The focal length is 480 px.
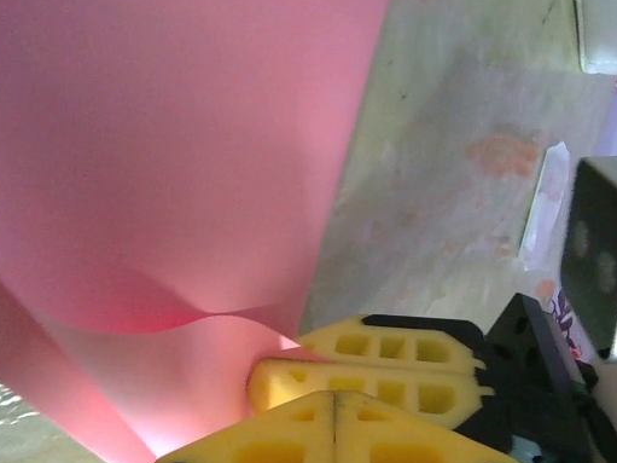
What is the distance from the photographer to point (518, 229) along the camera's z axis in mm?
365

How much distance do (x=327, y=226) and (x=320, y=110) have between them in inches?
1.52

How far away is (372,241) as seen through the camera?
184 mm

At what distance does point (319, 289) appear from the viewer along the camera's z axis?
0.163m

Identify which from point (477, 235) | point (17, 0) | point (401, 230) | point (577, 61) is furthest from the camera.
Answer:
point (577, 61)

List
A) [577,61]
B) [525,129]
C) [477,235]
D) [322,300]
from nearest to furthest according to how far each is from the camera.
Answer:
[322,300]
[477,235]
[525,129]
[577,61]

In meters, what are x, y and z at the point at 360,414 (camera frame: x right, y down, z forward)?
(0.009, 0.031, 0.080)

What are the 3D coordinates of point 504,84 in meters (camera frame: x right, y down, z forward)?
(0.107, -0.081, 0.255)

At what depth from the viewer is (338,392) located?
8.9 cm

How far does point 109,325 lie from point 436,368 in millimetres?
86

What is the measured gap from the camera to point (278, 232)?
0.139 metres

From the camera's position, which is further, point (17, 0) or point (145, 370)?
point (145, 370)

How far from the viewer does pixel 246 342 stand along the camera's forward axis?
0.441ft

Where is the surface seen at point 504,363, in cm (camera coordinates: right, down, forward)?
(5.7, 3.8, 13.4)

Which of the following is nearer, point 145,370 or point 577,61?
point 145,370

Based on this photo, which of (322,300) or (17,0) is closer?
(17,0)

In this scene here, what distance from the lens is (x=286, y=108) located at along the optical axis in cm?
12.9

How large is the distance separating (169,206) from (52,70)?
3.5cm

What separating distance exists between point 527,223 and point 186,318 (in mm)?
332

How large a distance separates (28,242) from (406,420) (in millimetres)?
72

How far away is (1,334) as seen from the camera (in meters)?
0.086

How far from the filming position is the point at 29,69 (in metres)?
0.079
